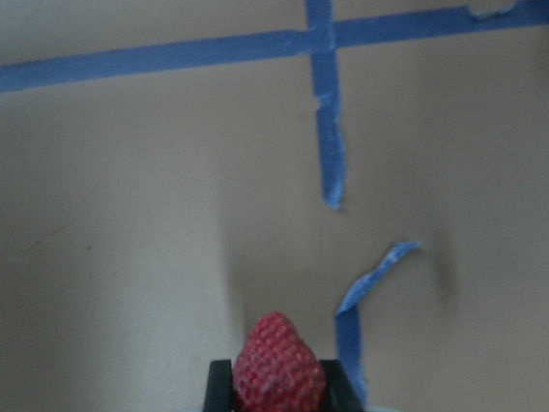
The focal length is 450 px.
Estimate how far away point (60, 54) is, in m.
0.17
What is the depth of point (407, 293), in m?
0.17
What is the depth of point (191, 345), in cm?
17.8
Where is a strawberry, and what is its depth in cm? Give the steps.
Position in the image: (279, 377)
Edges: (233, 381), (325, 381)
Size in pixels = 325 - 233 = 92 px
True size: about 2.9 cm
Depth = focal length * true size / size in pixels = 450 * 2.9 / 92 = 14.2 cm
